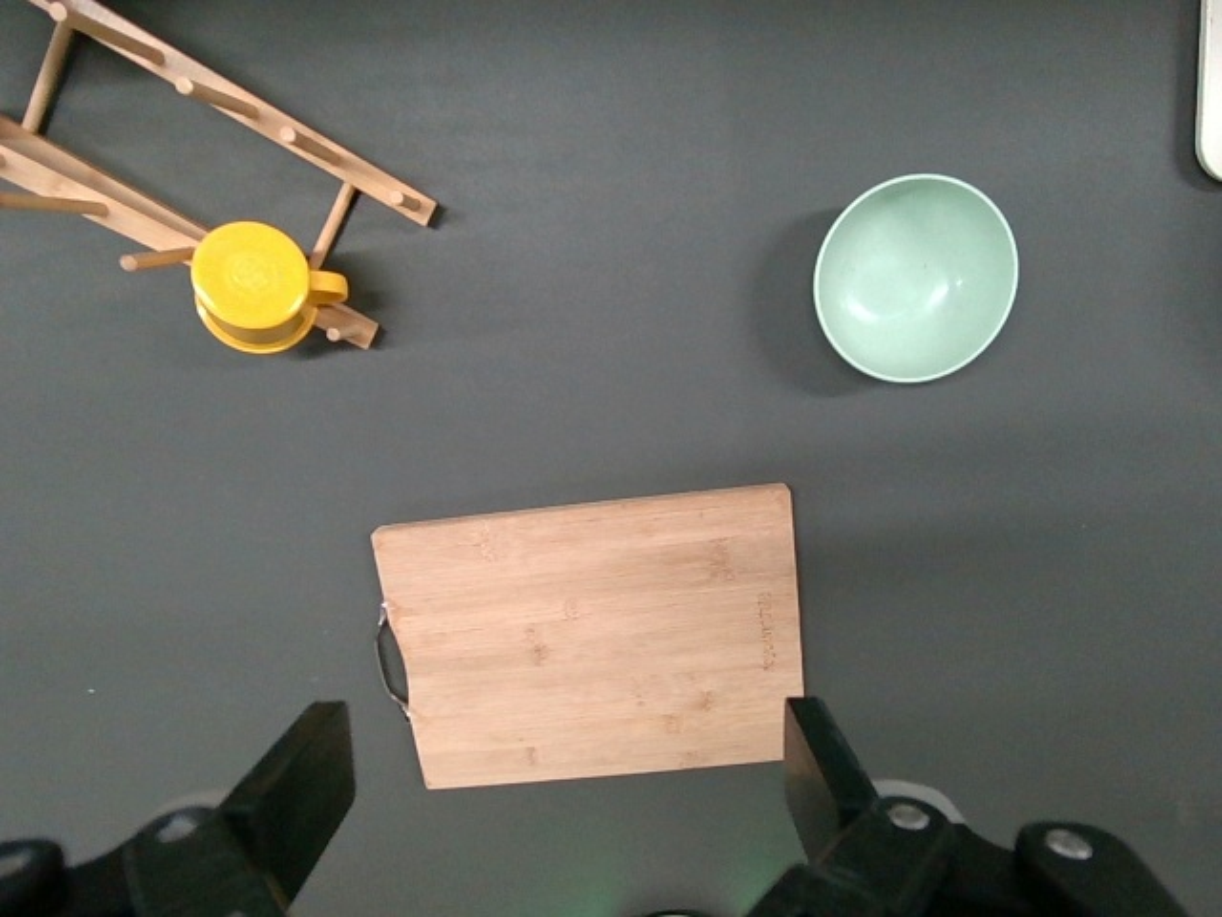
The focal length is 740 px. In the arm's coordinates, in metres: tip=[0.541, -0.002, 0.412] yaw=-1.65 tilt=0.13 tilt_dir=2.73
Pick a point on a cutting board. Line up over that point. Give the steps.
Cutting board: at (594, 629)
Where the gripper would land: (625, 432)
Gap right in the image: about -0.028 m
Gap up in the image: about -0.159 m
Image right, in the arm's axes = (cos(yaw), sin(yaw)) = (cos(-1.65), sin(-1.65)) = (-0.079, -0.997)
Image up, in the arm's axes = (-sin(yaw), cos(yaw)) = (0.997, -0.079)
Move = gap right * image right + gap up * image up = -0.028 * (-0.079, -0.997) + (-0.159) * (0.997, -0.079) = (-0.156, 0.040) m
Goal = tip + move = (0.541, -0.002) + (-0.156, 0.040) = (0.385, 0.038) m
Length of the move = sqrt((-0.156)^2 + 0.040^2) = 0.161 m
Lined up before moving (within 0.02 m)? 0.161 >= 0.02, so no
